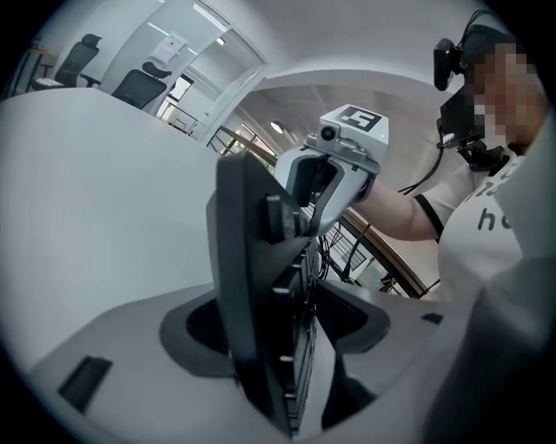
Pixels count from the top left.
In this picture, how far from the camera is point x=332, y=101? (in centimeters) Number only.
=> 250.9
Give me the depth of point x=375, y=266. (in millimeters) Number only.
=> 4902
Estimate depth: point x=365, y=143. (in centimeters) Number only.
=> 12.0
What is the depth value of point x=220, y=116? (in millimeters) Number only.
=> 1730
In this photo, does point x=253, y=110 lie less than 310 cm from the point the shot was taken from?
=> No.
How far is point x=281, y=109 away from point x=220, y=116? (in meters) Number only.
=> 3.611
